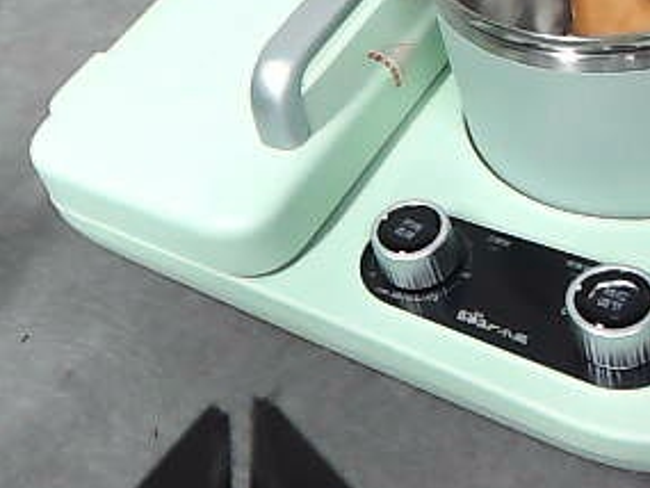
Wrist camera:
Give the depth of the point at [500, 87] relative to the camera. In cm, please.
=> 39.9 cm
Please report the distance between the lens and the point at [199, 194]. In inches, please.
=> 17.9 in
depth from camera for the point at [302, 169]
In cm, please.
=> 44.7 cm
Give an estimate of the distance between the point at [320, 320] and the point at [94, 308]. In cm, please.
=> 16.6 cm
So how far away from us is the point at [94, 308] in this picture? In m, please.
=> 0.548 m
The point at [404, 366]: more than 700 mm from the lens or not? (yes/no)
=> No
